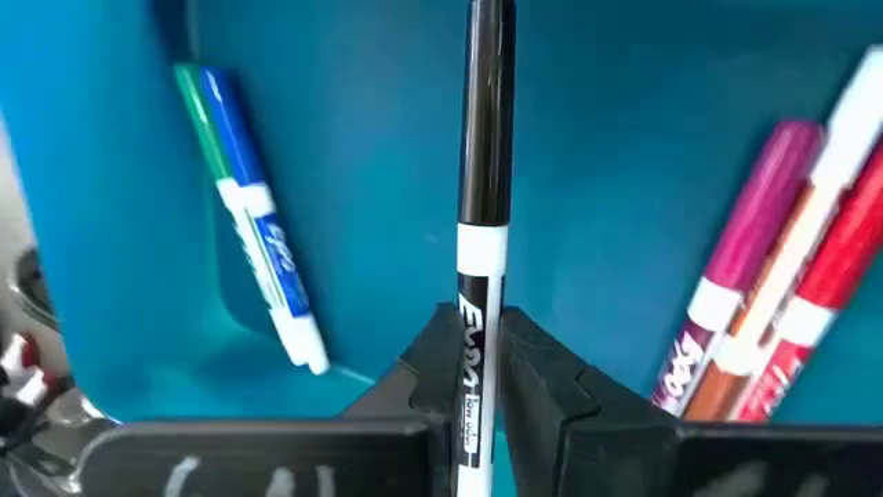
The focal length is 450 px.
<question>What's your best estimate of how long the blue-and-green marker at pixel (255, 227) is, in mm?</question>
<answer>130 mm</answer>
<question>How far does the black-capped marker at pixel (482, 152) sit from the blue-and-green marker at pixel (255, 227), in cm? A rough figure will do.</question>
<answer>12 cm</answer>
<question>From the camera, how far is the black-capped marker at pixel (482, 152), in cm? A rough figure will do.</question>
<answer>9 cm</answer>
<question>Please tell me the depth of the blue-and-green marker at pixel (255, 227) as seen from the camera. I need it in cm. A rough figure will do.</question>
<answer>18 cm</answer>
